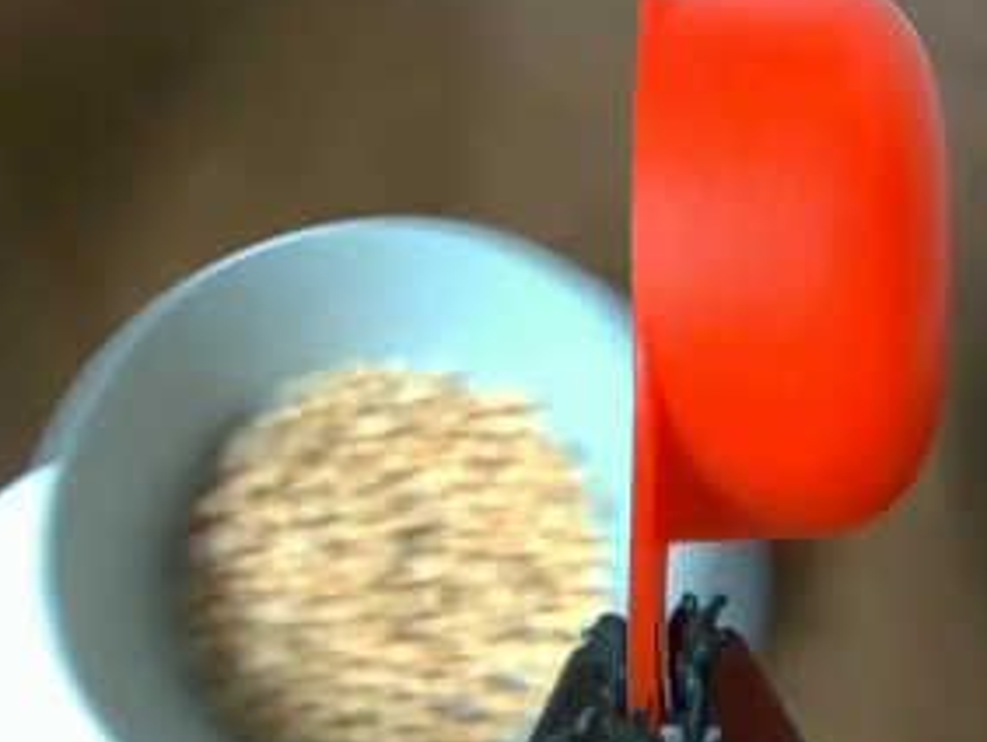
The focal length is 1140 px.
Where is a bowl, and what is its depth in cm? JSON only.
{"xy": [421, 292], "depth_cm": 24.7}
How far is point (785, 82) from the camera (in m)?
0.100
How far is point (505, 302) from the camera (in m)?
0.243
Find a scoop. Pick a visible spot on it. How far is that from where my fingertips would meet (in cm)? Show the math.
Where the fingertips would meet: at (623, 740), depth ≈ 9.5 cm
Scoop: at (789, 166), depth ≈ 9.7 cm
Forward = object depth - fingertip depth = 9.7 - 9.5 = 0.2 cm
Right of the fingertips ≈ 1.4 cm
Down from the fingertips ≈ -4.8 cm
Distance = √(forward² + right² + down²) = √(0.2² + 1.4² + (-4.8)²) = 5.0 cm
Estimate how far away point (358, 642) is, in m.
0.231
